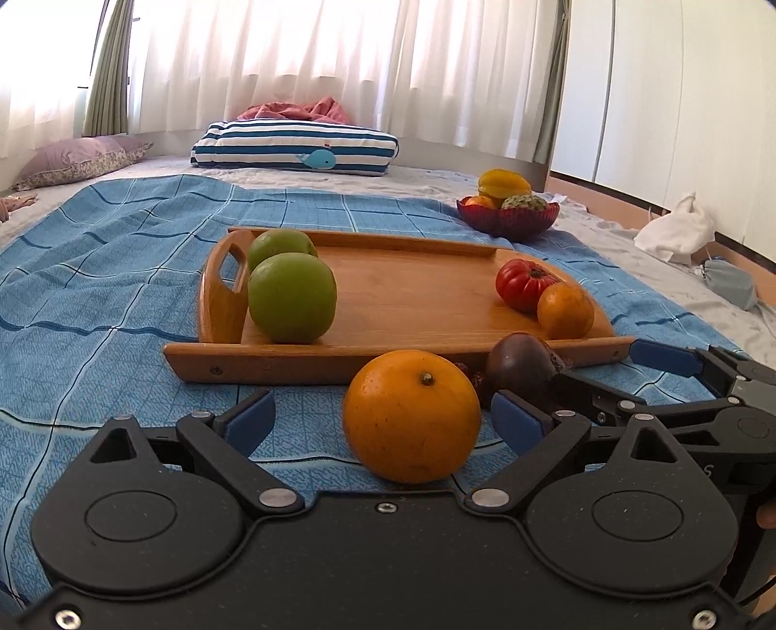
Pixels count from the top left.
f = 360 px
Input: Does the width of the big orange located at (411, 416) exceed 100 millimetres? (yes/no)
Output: no
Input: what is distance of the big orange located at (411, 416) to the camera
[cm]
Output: 14.2 centimetres.
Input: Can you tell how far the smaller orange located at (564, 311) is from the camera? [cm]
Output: About 27.3 centimetres from the camera.
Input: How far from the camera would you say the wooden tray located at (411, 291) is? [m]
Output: Maybe 0.346 metres.
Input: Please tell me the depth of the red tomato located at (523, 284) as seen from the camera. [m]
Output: Its depth is about 0.326 metres.
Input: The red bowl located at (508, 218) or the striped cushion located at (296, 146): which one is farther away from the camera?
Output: I'd go with the striped cushion.
